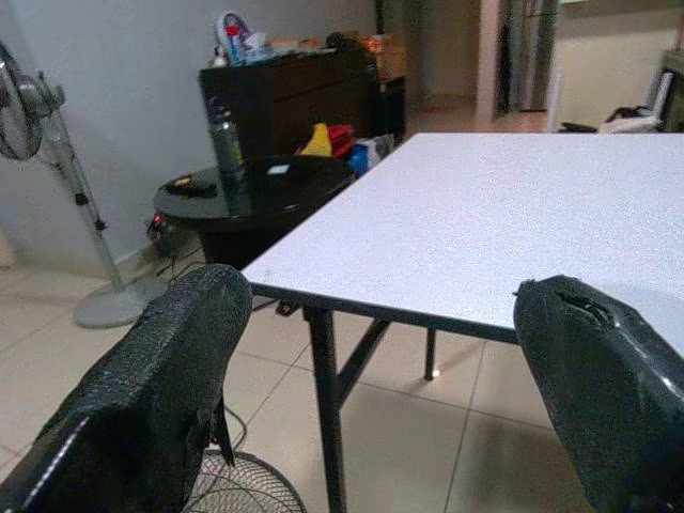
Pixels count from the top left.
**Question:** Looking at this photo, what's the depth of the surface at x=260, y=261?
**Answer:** 21.2 inches

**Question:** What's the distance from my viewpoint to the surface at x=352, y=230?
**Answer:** 23.5 inches

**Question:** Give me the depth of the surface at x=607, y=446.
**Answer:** 2.7 inches

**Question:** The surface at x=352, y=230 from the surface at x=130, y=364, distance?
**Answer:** 21.2 inches

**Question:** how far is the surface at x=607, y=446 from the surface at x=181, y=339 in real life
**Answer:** 2.7 inches

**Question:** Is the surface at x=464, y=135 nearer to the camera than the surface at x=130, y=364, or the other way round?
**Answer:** The surface at x=130, y=364

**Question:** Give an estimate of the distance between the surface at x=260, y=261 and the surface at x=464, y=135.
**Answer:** 23.6 inches

